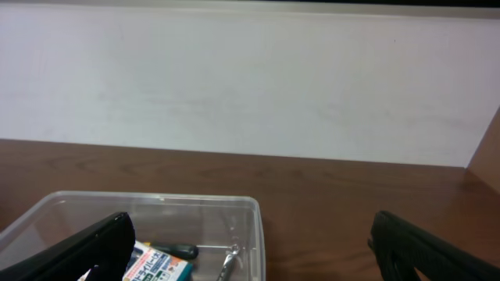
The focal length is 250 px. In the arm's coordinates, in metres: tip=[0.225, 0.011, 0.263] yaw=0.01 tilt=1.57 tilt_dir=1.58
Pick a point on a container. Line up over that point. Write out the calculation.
Container: pixel (212, 222)
Where the gripper would land: below the image
Offset right in the image ≈ -0.054 m
Offset up in the image ≈ 0.231 m
Image right, in the arm's axes = (cos(yaw), sin(yaw)) = (cos(0.01), sin(0.01)) = (1.000, 0.010)
Image up, in the arm's axes = (-sin(yaw), cos(yaw)) = (-0.010, 1.000)
Move = offset right × image right + offset up × image up = -0.054 × (1.000, 0.010) + 0.231 × (-0.010, 1.000) = (-0.056, 0.230) m
Target = tip + move = (0.225, 0.011) + (-0.056, 0.230) = (0.169, 0.241) m
Length of the move = √((-0.056)² + 0.230²) = 0.237 m
Lined up to begin with (within 0.02 m)? 0.237 ≥ 0.02, so no
